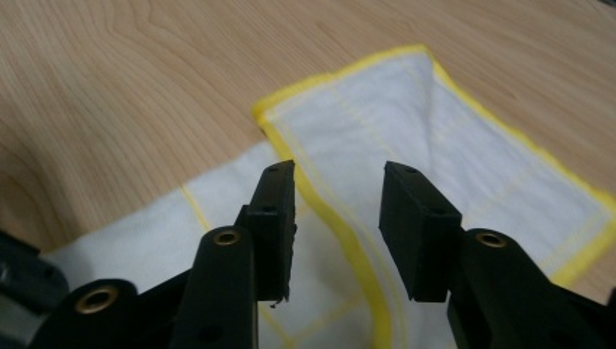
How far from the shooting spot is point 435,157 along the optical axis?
180 millimetres

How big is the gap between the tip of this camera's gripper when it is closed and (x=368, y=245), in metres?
0.047

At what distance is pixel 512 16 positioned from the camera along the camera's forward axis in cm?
27.2

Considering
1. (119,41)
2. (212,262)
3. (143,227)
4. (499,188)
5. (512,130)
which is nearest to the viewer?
(212,262)

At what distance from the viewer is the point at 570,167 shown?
0.183 meters

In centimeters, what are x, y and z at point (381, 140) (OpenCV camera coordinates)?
(4.3, -2.0, 18.4)

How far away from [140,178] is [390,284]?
133mm

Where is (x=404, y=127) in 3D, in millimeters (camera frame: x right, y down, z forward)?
(58, -28, 190)

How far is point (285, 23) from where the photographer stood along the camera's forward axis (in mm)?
245

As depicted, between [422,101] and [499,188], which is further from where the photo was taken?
[422,101]

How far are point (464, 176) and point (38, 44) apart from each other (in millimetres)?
290

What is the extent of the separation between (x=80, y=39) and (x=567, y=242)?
32.3 centimetres

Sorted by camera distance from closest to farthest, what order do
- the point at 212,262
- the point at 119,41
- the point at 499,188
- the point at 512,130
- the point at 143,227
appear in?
the point at 212,262, the point at 143,227, the point at 499,188, the point at 512,130, the point at 119,41

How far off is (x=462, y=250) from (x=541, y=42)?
0.887 ft

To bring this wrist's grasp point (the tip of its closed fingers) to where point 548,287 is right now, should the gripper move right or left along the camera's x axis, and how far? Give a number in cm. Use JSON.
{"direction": "right", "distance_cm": 3.3}

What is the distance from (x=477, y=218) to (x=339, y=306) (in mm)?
84

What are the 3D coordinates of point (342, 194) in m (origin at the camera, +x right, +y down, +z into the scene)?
(0.018, 0.010, 0.163)

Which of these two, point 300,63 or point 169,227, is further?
point 300,63

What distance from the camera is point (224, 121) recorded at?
7.34 inches

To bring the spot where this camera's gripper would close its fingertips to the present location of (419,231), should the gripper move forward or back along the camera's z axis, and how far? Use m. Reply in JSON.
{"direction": "back", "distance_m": 0.040}

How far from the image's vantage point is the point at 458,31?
254mm

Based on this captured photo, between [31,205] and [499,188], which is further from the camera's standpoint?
[499,188]

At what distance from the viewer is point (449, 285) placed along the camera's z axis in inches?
2.84

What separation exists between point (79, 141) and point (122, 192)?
0.046 metres

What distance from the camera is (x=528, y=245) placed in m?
0.154

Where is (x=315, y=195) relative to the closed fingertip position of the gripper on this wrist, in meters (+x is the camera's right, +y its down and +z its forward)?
(-0.005, 0.004, 0.048)

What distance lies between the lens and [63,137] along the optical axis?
0.174 m
